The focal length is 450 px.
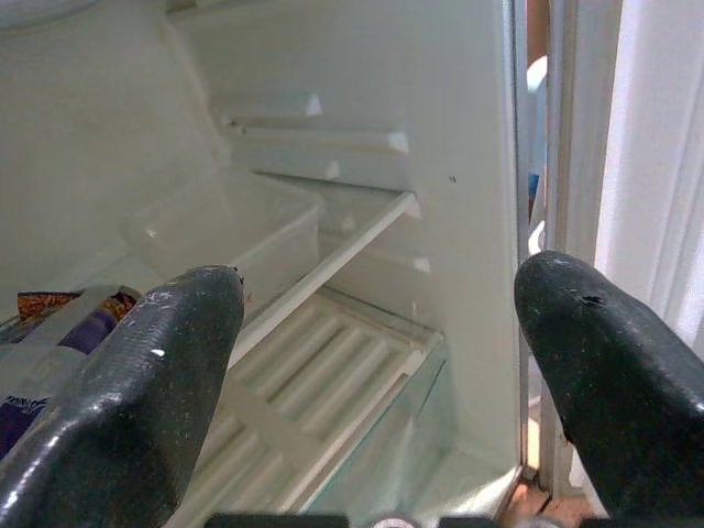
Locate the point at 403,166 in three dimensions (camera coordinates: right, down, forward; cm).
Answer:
(4.0, -7.9, 37.1)

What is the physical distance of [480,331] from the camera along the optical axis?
450 millimetres

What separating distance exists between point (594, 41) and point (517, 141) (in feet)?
0.250

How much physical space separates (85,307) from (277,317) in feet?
0.420

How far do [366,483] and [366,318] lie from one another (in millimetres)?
170

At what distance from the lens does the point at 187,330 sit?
7.2cm

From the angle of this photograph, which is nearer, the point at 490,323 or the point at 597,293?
the point at 597,293

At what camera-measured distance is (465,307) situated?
17.27 inches

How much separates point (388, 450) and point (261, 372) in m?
0.159

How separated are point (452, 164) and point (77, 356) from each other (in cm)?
28.1

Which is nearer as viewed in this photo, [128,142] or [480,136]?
[480,136]

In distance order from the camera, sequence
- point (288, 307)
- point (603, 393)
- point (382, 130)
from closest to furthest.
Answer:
point (603, 393), point (288, 307), point (382, 130)

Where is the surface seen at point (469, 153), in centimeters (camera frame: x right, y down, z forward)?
(8.4, -8.0, 32.8)

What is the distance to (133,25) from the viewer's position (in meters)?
0.428

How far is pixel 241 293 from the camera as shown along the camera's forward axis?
102 millimetres

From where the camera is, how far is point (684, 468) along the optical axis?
0.192 feet

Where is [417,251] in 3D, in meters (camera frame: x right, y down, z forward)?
(0.060, -0.010, 0.427)

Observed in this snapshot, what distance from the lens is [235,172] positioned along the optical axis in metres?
0.520

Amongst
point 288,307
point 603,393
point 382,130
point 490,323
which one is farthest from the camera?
point 490,323

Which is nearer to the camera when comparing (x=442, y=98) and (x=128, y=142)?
(x=442, y=98)

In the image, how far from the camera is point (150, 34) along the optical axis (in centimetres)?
44.0

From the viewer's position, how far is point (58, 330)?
0.275m

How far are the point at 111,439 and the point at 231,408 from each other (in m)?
0.413
